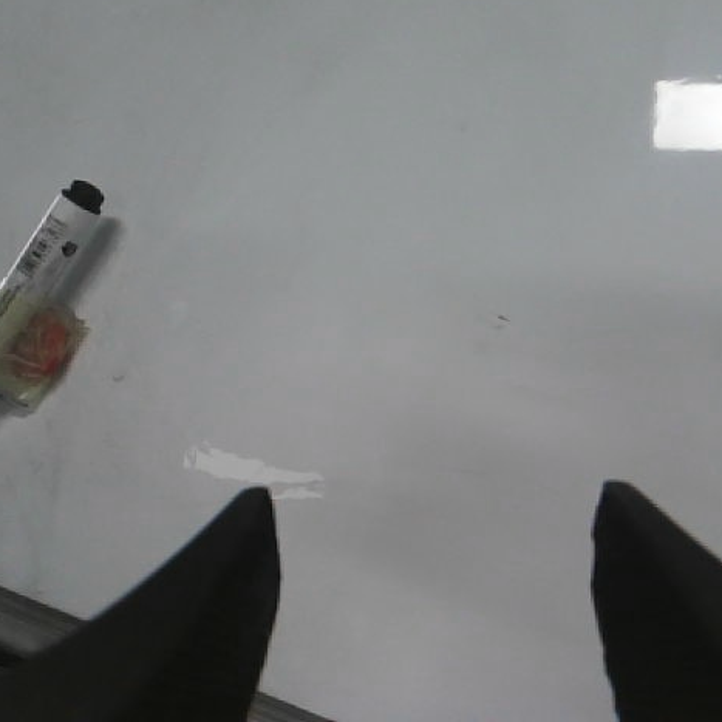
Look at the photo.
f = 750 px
Determine the left-right offset of the marker from the fingertips. Answer in a sentence.
Answer: The lateral move that lines the hand up with the marker is 16.0 cm left.
Forward gap along the gripper's axis between gripper tips and the marker? Answer in a sentence.
Answer: Along the tool axis, the marker sits beyond the tool tip by 20.4 cm.
